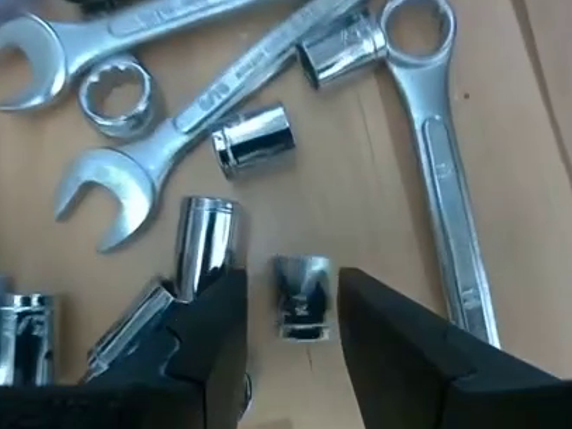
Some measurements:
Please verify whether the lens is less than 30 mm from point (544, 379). No
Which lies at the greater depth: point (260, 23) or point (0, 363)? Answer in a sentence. Checking point (260, 23) against point (0, 363), the farther from the camera turns out to be point (260, 23).
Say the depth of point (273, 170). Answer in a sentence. The depth of point (273, 170) is 129 mm.
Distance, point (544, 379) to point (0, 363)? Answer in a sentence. A straight line from point (544, 379) to point (0, 363) would be 119 mm long.
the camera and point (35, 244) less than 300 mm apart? Yes
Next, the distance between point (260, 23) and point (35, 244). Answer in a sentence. The segment joining point (260, 23) and point (35, 244) has a length of 92 mm.
